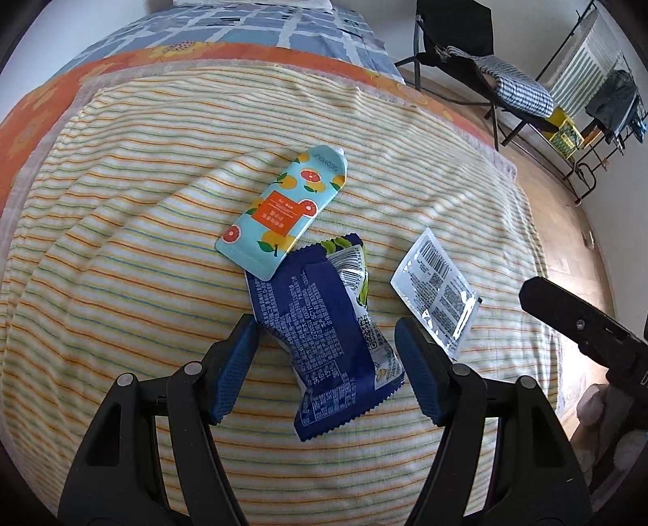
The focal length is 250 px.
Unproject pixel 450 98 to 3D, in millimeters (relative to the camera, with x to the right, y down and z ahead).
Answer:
(798, -999, 1211)

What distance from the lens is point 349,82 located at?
236 millimetres

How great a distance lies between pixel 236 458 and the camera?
8.6 centimetres

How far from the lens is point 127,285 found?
0.102 m

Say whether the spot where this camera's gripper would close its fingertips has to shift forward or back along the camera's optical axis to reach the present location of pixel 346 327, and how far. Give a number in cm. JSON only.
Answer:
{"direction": "back", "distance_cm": 2.4}

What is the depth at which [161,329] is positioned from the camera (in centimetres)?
10.2

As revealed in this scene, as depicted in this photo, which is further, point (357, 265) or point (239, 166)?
point (239, 166)

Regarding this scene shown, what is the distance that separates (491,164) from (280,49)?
0.361 metres

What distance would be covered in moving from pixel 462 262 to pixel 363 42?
636 mm

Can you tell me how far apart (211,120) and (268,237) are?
0.391 ft

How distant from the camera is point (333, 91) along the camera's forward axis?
0.222 meters

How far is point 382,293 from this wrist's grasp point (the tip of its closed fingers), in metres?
0.040

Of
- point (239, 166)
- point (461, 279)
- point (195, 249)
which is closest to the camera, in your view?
point (195, 249)

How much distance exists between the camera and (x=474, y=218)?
0.209 meters

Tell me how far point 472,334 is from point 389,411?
0.285ft

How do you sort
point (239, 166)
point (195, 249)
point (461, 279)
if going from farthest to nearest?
point (461, 279), point (239, 166), point (195, 249)

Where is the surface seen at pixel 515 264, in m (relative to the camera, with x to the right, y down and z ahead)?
(0.201, 0.010, 0.207)

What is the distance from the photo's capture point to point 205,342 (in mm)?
107

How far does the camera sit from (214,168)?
146mm

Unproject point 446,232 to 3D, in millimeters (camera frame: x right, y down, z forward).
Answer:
(98, -19, 186)

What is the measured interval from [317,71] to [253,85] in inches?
3.31

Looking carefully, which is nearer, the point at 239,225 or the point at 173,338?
the point at 173,338

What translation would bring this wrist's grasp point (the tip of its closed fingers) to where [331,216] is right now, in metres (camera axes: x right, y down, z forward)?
(0.004, -0.060, 0.027)

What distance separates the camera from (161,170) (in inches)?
5.27

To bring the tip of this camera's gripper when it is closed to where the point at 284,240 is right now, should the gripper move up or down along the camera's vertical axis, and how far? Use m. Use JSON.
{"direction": "up", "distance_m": 0.042}

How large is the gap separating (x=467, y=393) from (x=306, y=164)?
0.153 m

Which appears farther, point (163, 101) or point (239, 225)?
point (163, 101)
